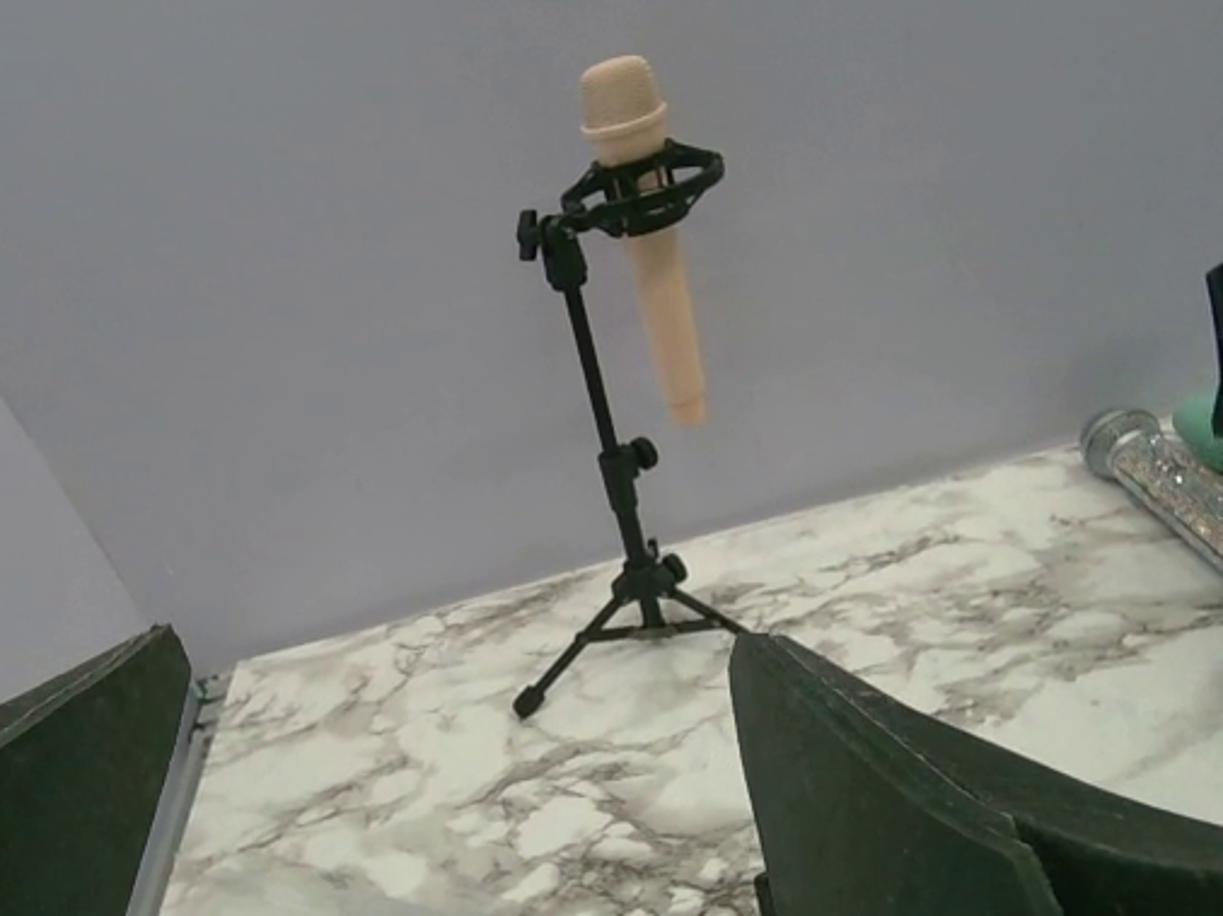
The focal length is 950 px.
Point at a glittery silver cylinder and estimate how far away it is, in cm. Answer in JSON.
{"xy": [1219, 518], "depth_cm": 57.0}
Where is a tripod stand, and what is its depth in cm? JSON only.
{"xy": [651, 576], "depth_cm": 63.5}
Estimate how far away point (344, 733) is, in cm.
69.5
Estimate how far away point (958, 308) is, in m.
0.681
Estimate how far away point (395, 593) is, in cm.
79.6
